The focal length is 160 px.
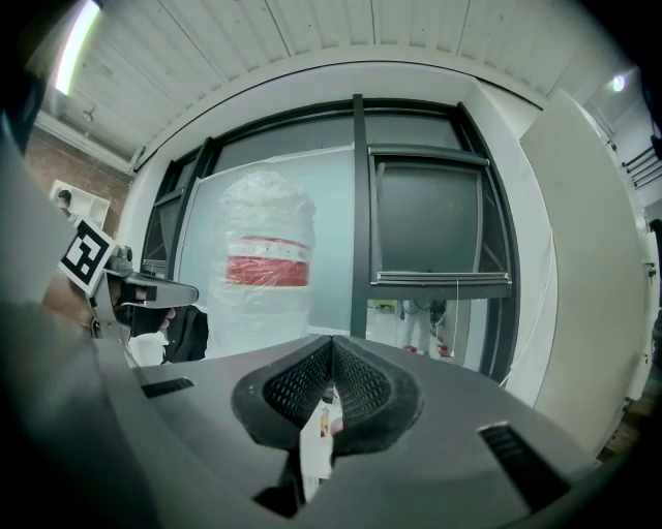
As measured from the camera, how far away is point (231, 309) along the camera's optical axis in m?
0.271

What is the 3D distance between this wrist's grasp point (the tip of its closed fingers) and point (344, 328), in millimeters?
800

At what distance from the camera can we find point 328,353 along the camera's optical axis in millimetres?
99

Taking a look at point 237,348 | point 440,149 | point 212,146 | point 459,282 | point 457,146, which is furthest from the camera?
point 212,146

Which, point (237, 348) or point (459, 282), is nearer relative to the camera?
point (237, 348)

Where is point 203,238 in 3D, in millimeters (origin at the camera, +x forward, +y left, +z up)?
(1140, 1139, 193)

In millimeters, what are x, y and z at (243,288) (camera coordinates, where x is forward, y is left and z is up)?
(280, 175, -57)

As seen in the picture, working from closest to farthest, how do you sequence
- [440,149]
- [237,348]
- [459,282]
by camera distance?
[237,348], [459,282], [440,149]

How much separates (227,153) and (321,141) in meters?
1.143

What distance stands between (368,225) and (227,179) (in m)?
1.352

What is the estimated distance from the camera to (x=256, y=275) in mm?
289

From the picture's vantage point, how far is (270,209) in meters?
0.296

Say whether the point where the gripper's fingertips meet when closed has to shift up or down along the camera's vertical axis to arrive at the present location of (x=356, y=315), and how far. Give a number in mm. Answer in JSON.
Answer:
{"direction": "down", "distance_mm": 222}

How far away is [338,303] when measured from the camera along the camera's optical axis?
85.8 cm

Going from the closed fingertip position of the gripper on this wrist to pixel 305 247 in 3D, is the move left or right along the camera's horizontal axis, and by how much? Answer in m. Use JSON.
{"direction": "left", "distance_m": 0.057}

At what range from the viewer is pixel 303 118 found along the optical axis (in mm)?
1179

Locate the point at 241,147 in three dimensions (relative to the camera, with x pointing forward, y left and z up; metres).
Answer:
(1.325, 0.981, 1.218)

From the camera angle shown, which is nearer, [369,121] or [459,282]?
[459,282]

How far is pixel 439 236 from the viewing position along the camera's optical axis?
0.871m

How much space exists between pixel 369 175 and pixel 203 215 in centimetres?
147.0

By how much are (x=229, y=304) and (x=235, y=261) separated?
8.7 centimetres

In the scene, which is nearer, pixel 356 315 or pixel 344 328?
pixel 356 315

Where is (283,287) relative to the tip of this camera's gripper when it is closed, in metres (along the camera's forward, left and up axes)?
(0.210, 0.095, -0.005)

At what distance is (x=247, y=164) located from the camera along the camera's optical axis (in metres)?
1.158

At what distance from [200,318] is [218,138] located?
1952 mm

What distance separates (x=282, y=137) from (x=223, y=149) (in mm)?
857

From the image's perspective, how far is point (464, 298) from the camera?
666 mm
